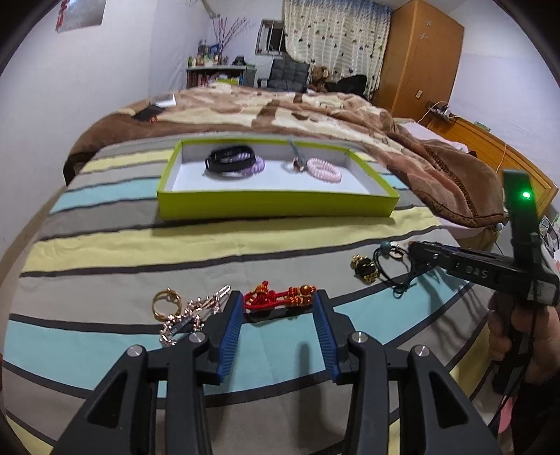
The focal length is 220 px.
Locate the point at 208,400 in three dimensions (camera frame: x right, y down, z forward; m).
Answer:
(-0.040, 0.092, 0.094)

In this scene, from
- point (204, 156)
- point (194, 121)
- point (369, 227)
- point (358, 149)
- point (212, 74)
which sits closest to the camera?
point (369, 227)

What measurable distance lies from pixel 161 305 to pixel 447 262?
240 millimetres

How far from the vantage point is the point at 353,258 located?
0.189 meters

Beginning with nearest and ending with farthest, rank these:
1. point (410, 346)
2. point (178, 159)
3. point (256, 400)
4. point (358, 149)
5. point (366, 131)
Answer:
point (256, 400)
point (410, 346)
point (178, 159)
point (358, 149)
point (366, 131)

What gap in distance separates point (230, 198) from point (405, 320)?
188 millimetres

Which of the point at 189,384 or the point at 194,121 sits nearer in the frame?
the point at 189,384

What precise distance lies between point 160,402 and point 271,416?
6.6 centimetres

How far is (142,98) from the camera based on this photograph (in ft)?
4.306

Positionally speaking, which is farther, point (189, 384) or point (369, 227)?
point (369, 227)

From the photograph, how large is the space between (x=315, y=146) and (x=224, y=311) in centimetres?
30.8

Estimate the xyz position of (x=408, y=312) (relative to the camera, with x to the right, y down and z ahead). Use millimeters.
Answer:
(117, 64, 157)

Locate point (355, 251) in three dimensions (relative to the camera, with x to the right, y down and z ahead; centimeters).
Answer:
(7.8, 1.0, 20.2)

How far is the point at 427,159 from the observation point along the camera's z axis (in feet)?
2.489

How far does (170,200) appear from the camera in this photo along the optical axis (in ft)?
0.573

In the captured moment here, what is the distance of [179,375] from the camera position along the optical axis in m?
0.055

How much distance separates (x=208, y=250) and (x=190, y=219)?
1.76 inches

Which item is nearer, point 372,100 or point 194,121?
point 194,121

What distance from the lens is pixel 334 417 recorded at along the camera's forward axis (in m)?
0.093

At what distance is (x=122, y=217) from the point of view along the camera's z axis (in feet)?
0.603

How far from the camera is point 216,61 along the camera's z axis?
1.830 meters

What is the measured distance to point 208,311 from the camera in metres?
0.137

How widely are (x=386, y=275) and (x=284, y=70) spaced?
8.651ft
